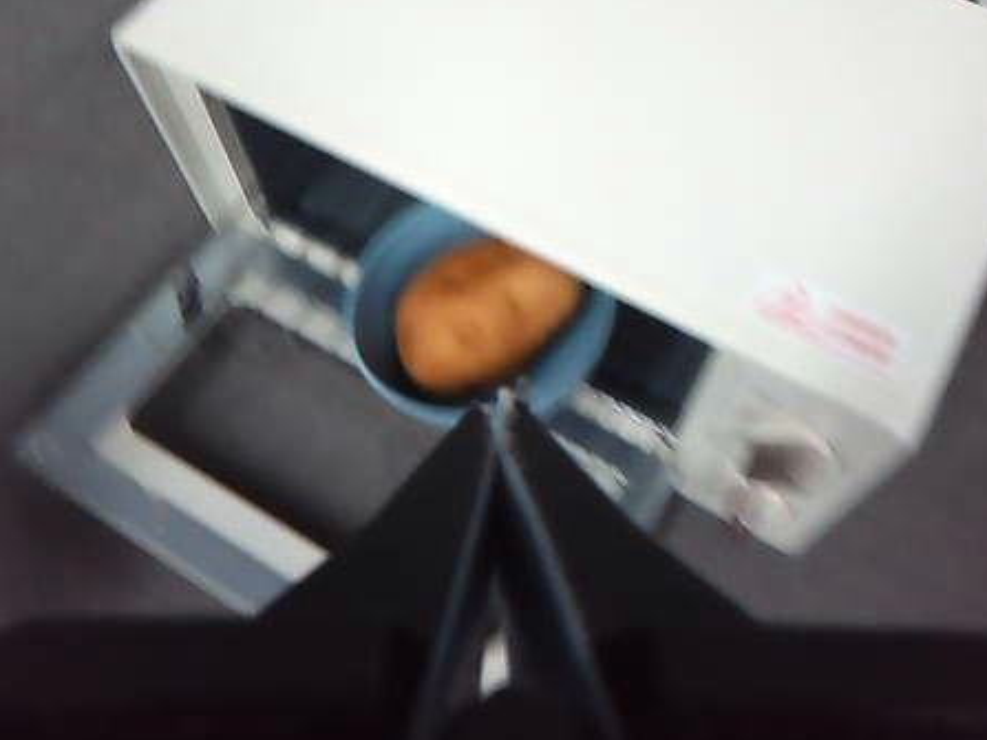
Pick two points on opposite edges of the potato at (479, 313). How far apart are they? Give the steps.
True size ≈ 6.1 cm
Opposite edges: (431, 265), (526, 360)
Size in the image = √((526 - 431)² + (360 - 265)²) = 134 px
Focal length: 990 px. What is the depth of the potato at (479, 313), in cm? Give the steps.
Distance = focal length × true size / size in the image = 990 × 6.1 / 134 = 45.1 cm
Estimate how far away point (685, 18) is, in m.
0.425
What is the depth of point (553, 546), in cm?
9.1
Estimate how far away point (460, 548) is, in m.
0.090
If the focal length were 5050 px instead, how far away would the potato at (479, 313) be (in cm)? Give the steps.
Distance = focal length × true size / size in the image = 5050 × 6.1 / 134 = 229.9 cm
